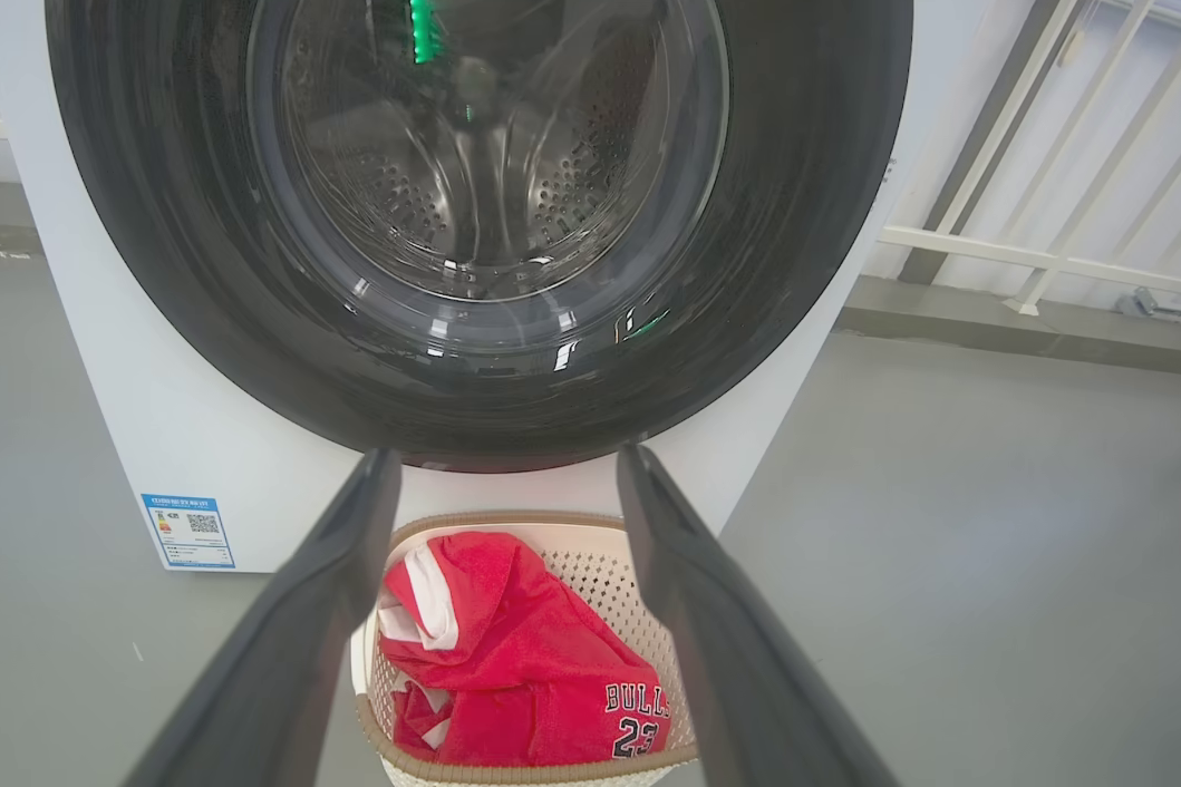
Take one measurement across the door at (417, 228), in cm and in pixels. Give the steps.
Real size ≈ 49.4 cm
Edge pixels: (105, 228), (861, 228)
Apparent size = 861 - 105 = 756 px
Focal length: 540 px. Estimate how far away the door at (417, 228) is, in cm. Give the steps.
Depth = focal length * real size / apparent size = 540 * 49.4 / 756 = 35.3 cm
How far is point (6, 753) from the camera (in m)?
0.457
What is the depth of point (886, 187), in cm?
40.1
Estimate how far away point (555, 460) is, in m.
0.469
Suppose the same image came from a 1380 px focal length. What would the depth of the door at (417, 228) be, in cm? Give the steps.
Depth = focal length * real size / apparent size = 1380 * 49.4 / 756 = 90.2 cm
